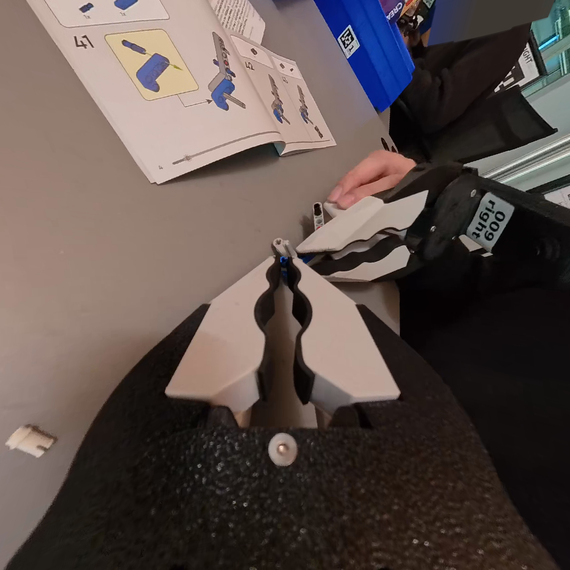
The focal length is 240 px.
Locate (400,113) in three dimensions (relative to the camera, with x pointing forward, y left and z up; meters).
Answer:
(0.801, -0.388, 0.575)

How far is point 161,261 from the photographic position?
11.8 centimetres

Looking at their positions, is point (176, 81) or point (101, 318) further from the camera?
point (176, 81)

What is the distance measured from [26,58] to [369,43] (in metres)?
0.611

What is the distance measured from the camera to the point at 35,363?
0.080m

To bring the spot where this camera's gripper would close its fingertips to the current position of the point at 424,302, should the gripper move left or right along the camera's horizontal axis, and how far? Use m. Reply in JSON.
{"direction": "right", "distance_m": 0.180}

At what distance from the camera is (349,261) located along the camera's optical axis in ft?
0.601

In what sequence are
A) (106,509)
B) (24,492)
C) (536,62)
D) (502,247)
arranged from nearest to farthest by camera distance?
(106,509), (24,492), (502,247), (536,62)

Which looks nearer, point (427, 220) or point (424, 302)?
point (427, 220)

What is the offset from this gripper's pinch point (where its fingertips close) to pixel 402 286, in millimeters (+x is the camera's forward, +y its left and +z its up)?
(172, -160, -16)

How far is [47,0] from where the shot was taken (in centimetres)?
11.0

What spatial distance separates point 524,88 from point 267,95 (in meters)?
1.754

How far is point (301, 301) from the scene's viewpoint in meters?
0.102

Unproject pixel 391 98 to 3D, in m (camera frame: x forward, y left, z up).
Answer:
(0.526, -0.235, 0.411)

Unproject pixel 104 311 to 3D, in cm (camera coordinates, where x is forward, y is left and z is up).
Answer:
(9.7, 7.3, -1.1)

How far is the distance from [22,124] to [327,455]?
157mm

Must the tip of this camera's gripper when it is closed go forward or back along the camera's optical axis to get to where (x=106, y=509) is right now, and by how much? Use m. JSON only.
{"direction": "back", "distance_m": 0.111}

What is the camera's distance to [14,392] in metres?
0.076

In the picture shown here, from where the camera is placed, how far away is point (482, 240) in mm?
198

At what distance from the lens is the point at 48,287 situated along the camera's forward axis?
0.087 m

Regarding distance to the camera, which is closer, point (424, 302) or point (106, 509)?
point (106, 509)

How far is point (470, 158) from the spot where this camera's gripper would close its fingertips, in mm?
1143

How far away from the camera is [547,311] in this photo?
22.1 cm

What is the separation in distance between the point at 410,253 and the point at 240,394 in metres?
0.188

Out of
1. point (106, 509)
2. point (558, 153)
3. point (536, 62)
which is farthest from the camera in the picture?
point (558, 153)

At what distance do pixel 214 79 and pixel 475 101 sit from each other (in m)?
1.007
